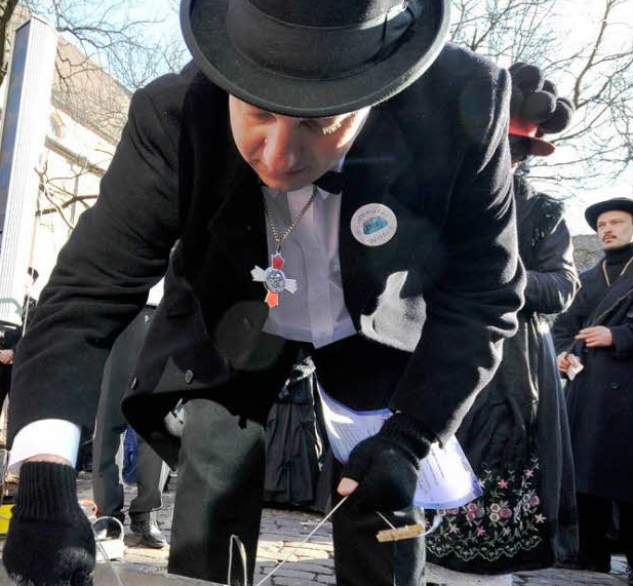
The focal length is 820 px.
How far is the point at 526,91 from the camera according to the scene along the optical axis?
11.7ft

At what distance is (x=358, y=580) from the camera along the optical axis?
5.90 feet

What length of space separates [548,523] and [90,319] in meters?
2.44

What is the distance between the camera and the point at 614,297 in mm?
5098

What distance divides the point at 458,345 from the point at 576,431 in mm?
3493

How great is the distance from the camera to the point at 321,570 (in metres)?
4.27

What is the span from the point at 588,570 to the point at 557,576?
0.45 m

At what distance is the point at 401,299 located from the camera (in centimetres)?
178

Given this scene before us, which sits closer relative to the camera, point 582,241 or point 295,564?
point 295,564

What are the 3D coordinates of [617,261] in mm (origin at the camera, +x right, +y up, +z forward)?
(1955, 208, 5275)

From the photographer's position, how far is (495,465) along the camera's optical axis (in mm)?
3454

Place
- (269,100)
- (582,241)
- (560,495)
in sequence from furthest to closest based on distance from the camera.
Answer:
(582,241)
(560,495)
(269,100)

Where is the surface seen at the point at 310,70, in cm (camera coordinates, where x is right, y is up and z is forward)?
(-1, 34, 129)

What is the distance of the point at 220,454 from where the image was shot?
6.17 feet

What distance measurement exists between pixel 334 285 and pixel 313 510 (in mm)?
4822

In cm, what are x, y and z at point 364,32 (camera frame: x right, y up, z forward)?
(8, 40, 131)

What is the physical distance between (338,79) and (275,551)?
3.79m

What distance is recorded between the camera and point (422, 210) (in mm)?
1716

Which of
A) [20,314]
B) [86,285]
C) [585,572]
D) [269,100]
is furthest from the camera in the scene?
[20,314]

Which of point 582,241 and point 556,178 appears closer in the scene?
point 556,178

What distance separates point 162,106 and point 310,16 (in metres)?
0.47

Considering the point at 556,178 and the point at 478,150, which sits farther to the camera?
the point at 556,178

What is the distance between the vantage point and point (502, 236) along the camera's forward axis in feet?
5.94
